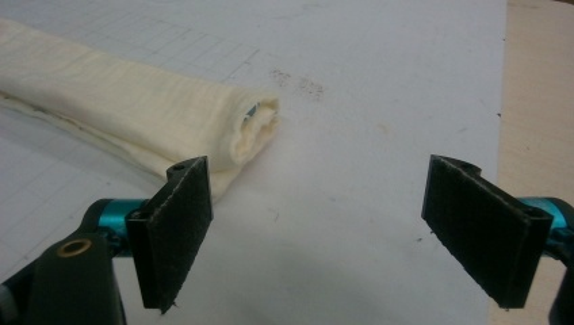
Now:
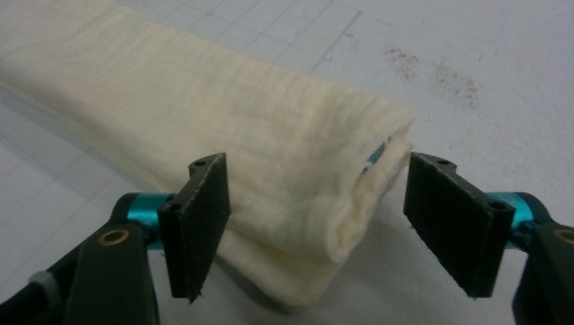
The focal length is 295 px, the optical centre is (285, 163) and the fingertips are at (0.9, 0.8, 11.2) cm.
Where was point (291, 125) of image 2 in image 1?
[209, 109]
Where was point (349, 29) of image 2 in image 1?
[249, 59]
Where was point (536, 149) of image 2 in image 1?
[351, 121]
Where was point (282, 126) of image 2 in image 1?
[204, 110]
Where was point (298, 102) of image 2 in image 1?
[213, 96]
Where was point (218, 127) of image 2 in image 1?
[163, 114]
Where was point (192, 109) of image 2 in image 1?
[147, 105]
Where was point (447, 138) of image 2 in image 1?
[298, 117]
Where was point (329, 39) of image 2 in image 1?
[234, 66]
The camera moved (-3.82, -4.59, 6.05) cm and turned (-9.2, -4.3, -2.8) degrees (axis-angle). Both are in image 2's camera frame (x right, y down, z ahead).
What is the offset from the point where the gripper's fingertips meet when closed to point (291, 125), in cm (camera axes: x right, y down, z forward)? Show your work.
Same point in image 1: (209, 109)
Lens distortion: small
Corrected for the turn = (209, 109) rotated by (9.2, 4.3, 2.8) degrees = (233, 56)
Parallax in y = 56 - 125 = -69 px
Pixels from centre = 56 - 163 = -107 px
Depth = (focal length * move down - pixels from centre * move ahead) / parallax = (295 * (-4.59) - (-107) * 6.05) / (-69) = (-1354.05 - (-647.35)) / (-69) = -706.7 / (-69) = 10.2 cm
Right of the camera = (x - centre x) * depth / focal length = (291 - 285) * 10.2 / 295 = 0.2 cm
Down from the camera = (y - centre y) * depth / focal length = (125 - 163) * 10.2 / 295 = -1.3 cm
Offset = (right, down, depth) - fingertips = (0.2, -1.3, 10.2) - (0.9, 0.8, 11.2) = (-0.7, -2.1, -1.0) cm
Is that point where the fingertips would close? no
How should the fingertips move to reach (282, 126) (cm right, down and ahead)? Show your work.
Same point in image 1: (204, 110)
Lens distortion: small
Corrected for the turn = (204, 110) rotated by (9.2, 4.3, 2.8) degrees = (228, 57)
Parallax in y = 57 - 126 = -69 px
Pixels from centre = 57 - 163 = -106 px
Depth = (focal length * move down - pixels from centre * move ahead) / parallax = (295 * (-4.59) - (-106) * 6.05) / (-69) = (-1354.05 - (-641.3)) / (-69) = -712.75 / (-69) = 10.3 cm
Right of the camera = (x - centre x) * depth / focal length = (282 - 285) * 10.3 / 295 = -0.1 cm
Down from the camera = (y - centre y) * depth / focal length = (126 - 163) * 10.3 / 295 = -1.3 cm
Offset = (right, down, depth) - fingertips = (-0.1, -1.3, 10.3) - (0.9, 0.8, 11.2) = (-1.0, -2.1, -0.9) cm
Is that point where the fingertips would close? no
